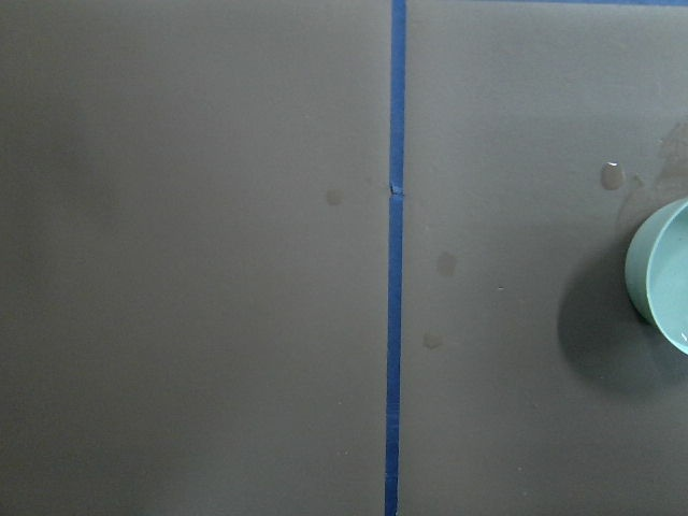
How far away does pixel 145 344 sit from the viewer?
356mm

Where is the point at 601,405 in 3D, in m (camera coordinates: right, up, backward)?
(0.192, -0.109, -0.374)

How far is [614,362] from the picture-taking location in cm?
37.0

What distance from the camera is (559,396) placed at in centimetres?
37.2

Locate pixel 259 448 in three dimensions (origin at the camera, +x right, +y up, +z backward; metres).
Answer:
(-0.062, -0.138, -0.368)

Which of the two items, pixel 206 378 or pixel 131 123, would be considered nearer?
pixel 131 123

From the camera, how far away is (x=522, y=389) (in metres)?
0.37

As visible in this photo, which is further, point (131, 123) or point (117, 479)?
point (117, 479)

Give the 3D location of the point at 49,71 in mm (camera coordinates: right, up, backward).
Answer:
(-197, 127, -332)

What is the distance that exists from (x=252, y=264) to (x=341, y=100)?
129 millimetres

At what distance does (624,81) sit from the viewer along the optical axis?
34.7 cm

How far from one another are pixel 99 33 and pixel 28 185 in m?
0.11

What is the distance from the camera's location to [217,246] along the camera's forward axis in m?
0.35

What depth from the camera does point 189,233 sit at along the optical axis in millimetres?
348

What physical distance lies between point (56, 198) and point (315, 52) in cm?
20.3

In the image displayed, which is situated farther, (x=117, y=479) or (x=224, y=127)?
(x=117, y=479)

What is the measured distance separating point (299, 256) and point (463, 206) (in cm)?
12.1

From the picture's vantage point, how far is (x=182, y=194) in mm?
345

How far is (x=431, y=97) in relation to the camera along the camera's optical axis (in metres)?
0.34

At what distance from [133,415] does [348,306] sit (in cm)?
17.4

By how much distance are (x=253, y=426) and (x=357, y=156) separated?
209 millimetres
